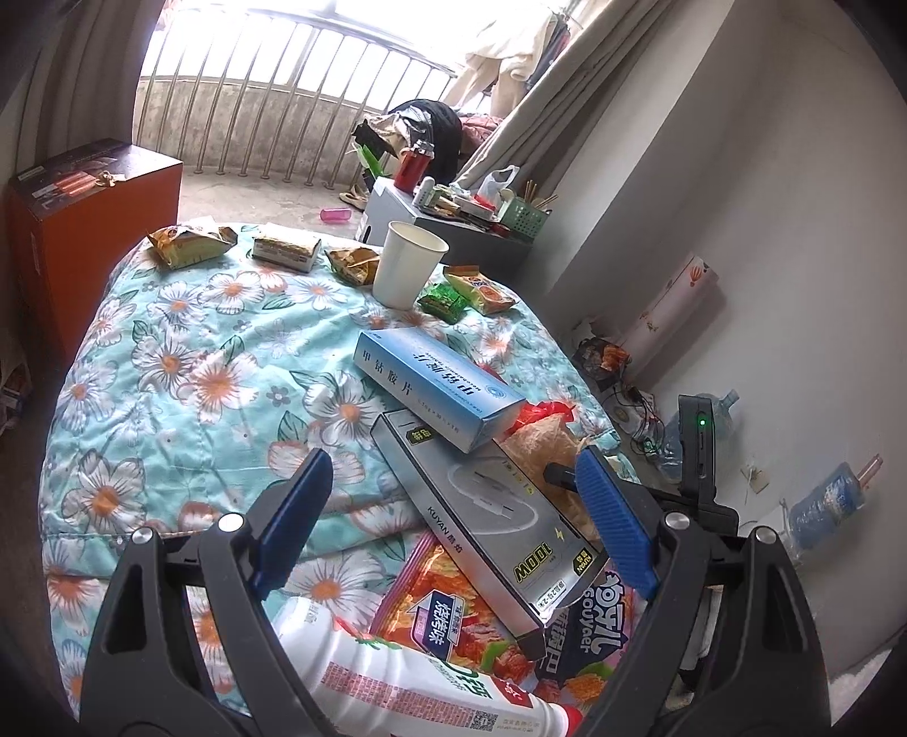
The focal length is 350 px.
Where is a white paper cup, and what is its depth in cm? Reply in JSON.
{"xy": [411, 254], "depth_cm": 34.6}
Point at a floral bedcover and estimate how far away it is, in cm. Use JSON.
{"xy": [209, 375], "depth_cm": 21.5}
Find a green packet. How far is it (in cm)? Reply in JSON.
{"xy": [439, 300], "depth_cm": 42.6}
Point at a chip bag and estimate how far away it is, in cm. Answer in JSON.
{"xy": [432, 610], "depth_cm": 17.4}
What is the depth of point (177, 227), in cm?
27.4
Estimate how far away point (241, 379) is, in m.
0.226
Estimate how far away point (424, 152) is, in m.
1.031
